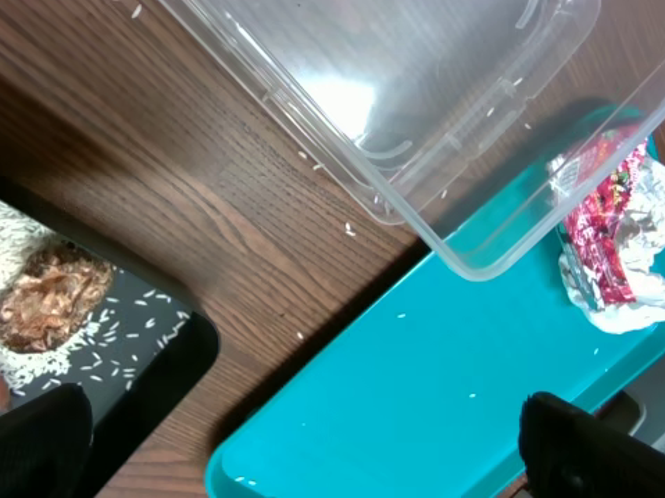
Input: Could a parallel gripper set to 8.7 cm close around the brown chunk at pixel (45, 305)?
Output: yes
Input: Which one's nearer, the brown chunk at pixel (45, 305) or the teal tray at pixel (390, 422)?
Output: the brown chunk
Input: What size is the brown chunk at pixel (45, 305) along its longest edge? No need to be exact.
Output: 6 cm
